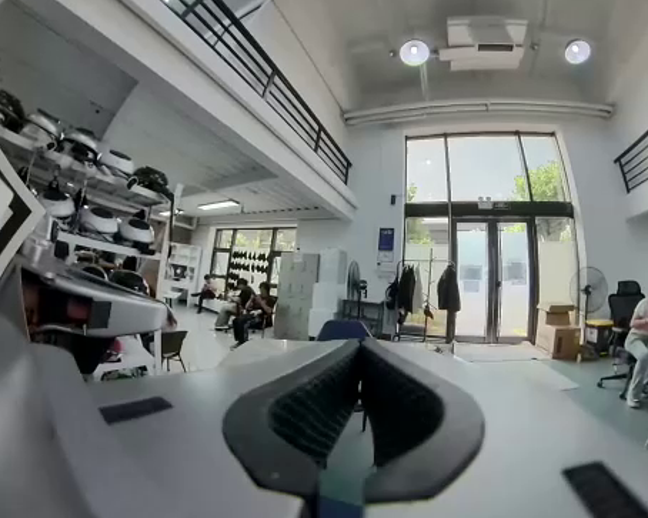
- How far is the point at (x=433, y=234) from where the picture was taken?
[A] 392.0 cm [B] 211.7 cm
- A
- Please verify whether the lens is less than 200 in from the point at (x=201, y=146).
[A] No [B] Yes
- B
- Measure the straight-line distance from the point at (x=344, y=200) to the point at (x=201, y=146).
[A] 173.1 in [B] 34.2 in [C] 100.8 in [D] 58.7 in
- C
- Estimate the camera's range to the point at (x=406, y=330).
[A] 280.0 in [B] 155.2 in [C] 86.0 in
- B
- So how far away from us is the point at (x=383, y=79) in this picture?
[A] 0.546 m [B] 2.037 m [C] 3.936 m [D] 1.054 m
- C
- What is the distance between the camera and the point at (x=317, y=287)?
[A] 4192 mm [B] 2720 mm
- A
